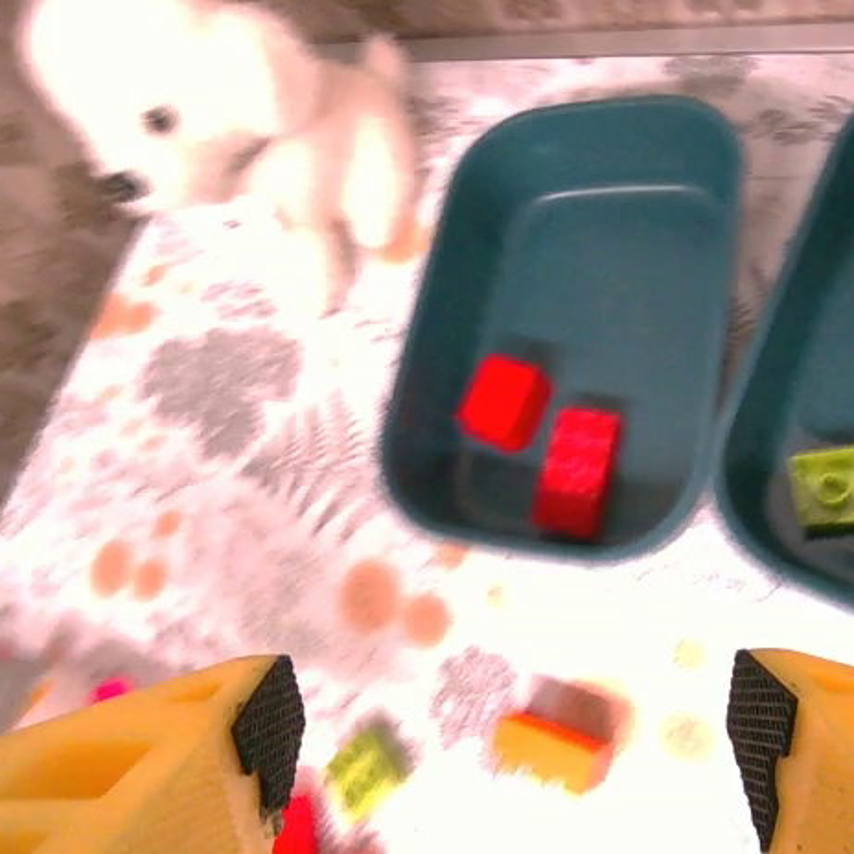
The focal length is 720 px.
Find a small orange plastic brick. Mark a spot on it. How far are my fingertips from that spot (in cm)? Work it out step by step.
Where the fingertips would meet: pixel (517, 685), depth ≈ 9.3 cm
Small orange plastic brick: pixel (532, 744), depth ≈ 32.1 cm
Ahead = object depth − fingertip depth = 32.1 − 9.3 = 22.8 cm
Right of the fingertips ≈ 1.0 cm
Down from the fingertips ≈ 11.4 cm
Total distance = √(ahead² + right² + down²) = √(22.8² + 1.0² + 11.4²) = 25.5 cm
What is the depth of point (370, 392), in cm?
46.3
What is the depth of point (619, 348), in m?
0.402
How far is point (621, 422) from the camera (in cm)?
38.6
